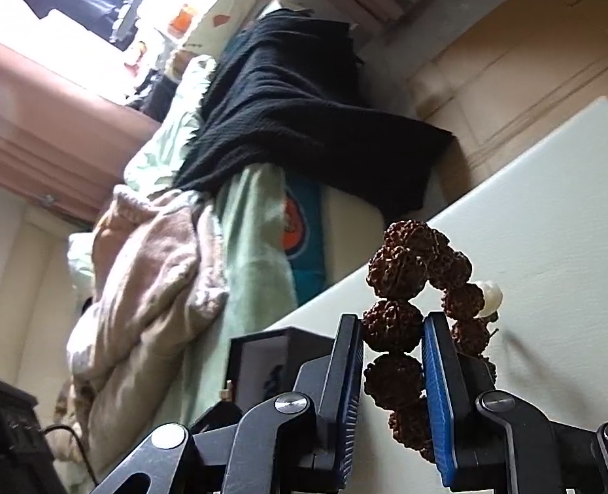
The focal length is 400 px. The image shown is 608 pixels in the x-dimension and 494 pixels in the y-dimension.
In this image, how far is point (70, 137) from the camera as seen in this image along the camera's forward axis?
5.769ft

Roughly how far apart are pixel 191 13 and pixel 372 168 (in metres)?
1.473

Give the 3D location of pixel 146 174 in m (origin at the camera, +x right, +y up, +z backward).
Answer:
(-0.532, 0.227, -1.253)

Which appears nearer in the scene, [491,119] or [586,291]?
[586,291]

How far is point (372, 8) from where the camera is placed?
4.208ft

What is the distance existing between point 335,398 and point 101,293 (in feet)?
3.109

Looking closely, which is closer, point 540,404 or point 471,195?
point 540,404

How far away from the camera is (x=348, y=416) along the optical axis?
0.084 metres

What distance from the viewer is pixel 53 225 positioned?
7.177 feet

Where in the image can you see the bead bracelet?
(416, 291)

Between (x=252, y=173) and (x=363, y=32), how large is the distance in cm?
100.5

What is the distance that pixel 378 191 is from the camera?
862mm

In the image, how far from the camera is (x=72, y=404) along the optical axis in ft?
3.353

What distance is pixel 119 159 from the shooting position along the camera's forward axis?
6.271 feet

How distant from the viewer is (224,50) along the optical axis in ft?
4.833

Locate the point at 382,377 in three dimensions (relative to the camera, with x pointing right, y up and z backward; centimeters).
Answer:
(2.2, -4.0, -11.6)

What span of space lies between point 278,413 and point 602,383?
0.166m

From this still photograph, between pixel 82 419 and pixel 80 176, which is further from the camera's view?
pixel 80 176
